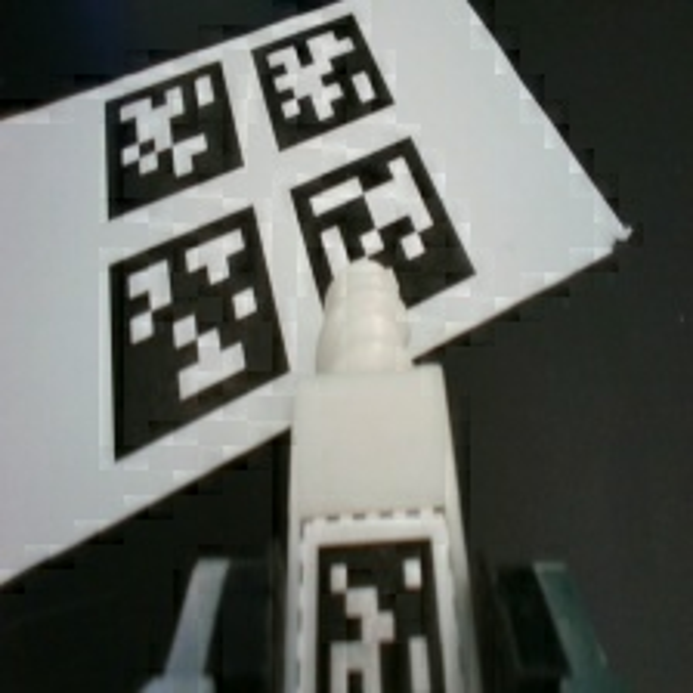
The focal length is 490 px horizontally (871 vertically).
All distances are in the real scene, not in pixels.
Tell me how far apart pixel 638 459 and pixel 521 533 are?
1.35 inches

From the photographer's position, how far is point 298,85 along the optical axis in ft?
0.670

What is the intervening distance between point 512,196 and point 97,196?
5.82 inches

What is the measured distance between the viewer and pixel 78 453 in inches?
5.21

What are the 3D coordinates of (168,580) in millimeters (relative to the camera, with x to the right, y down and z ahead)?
(-44, 32, 117)

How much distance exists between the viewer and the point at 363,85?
202 millimetres

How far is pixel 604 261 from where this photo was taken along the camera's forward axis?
0.507 ft

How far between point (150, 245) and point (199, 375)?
0.041 meters

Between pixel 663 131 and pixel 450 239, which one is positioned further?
pixel 663 131

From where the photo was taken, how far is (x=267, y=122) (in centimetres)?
19.4

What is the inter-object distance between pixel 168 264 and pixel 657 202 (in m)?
0.164

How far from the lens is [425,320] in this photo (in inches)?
5.81

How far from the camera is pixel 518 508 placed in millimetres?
121

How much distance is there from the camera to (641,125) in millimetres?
183

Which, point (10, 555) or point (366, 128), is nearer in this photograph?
point (10, 555)

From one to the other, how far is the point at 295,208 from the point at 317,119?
0.109 ft

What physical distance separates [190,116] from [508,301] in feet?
0.429

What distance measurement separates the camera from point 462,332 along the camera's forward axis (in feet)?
0.475

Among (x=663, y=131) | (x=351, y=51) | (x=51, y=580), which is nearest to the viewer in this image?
(x=51, y=580)

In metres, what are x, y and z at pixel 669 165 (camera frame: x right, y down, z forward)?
(0.112, -0.035, 0.173)

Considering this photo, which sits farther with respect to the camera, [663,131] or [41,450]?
[663,131]

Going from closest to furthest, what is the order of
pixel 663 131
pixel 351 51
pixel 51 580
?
pixel 51 580 < pixel 663 131 < pixel 351 51

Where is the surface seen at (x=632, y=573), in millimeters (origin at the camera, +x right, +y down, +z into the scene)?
(65, 30, 113)
